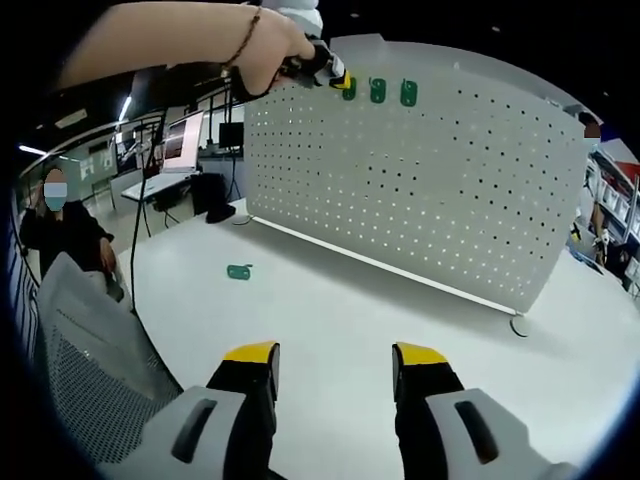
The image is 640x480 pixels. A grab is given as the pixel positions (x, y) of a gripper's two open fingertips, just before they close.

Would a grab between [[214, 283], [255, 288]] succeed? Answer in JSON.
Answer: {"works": false, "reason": "misses"}

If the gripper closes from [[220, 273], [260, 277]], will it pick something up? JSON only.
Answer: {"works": true}

